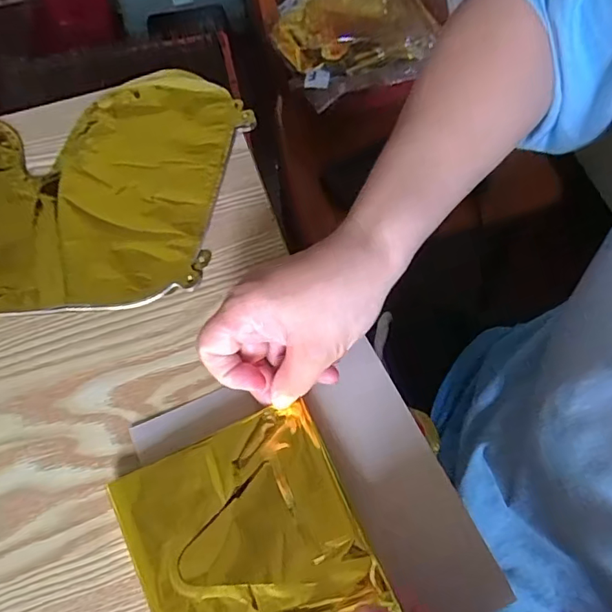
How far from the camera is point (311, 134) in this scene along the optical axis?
3.340ft

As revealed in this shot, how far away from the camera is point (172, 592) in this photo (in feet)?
0.839

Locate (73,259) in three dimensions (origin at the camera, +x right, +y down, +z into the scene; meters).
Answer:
(-0.169, -0.031, 0.389)

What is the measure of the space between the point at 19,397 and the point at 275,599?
0.717 ft

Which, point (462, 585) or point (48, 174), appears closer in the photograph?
point (462, 585)

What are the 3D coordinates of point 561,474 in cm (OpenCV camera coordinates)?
(15.3, 10.1, 28.2)

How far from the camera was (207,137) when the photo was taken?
0.439m

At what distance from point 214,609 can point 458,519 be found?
0.147 metres

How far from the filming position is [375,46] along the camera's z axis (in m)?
0.855

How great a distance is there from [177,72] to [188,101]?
0.042m

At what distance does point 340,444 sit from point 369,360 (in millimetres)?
56

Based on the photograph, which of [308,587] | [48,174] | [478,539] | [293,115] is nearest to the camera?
[308,587]

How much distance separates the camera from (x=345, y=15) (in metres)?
0.915

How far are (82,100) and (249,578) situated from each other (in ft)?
1.387

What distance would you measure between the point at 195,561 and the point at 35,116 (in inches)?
15.74

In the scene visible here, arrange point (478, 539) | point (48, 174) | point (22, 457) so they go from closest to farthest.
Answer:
point (478, 539), point (22, 457), point (48, 174)

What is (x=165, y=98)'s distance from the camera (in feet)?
1.512

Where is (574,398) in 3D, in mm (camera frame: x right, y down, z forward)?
(149, 52, 267)

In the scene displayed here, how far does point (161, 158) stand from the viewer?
433 mm

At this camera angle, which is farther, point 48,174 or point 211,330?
point 48,174

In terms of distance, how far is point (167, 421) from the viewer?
1.057 ft

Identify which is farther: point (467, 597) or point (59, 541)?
point (59, 541)

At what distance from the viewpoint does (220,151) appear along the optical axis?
43.1 centimetres
